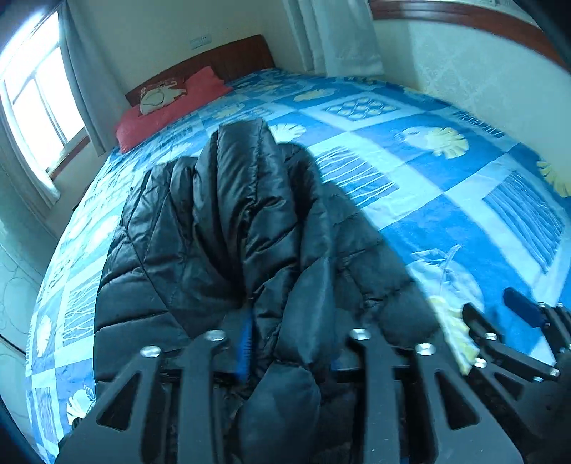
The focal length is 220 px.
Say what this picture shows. A dark quilted garment is held up by black gripper fingers in front of a bed in a bedroom with curtains and a window.
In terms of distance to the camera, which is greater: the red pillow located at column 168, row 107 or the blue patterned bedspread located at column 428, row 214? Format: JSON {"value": "red pillow"}
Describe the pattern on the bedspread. The bedspread has blue and white patchwork-like squares with pale flowers and striped patches.
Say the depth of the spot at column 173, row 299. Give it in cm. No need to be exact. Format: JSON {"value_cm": 16}
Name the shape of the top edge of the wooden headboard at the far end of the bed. Gently curved
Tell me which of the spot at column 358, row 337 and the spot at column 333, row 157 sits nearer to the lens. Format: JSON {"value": "spot at column 358, row 337"}
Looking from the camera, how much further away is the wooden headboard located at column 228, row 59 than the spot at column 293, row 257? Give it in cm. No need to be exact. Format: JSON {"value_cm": 105}
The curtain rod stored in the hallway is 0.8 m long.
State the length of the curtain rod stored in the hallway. The curtain rod stored in the hallway is 0.8 m long.
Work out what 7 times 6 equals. 7 times 6 equals 42.
